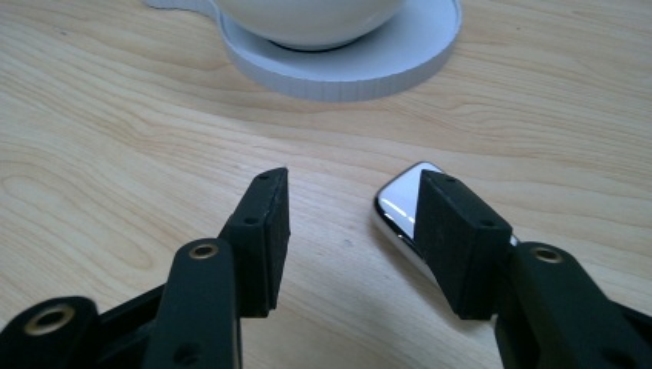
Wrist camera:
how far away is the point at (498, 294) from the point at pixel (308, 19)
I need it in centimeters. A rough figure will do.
roughly 15 cm
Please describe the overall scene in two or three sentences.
Two black gripper fingers reach in from the bottom of the view, with a shiny, rounded-corner object partly hidden behind the right one. Farther back, a smooth white rounded object rests on a pale, round, shallow base with a ridged edge.
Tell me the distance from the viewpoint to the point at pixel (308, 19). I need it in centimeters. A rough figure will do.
16 cm, roughly.
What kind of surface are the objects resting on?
They are resting on a light surface with a wood-grain pattern.
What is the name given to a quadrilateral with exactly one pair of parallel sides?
Such a quadrilateral is called a trapezoid, or a trapezium in British usage.
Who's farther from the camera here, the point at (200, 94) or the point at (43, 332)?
I think the point at (200, 94).
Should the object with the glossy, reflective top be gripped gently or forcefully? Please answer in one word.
Gently
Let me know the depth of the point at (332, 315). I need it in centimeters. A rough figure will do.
The camera is 13 cm from the point at (332, 315).
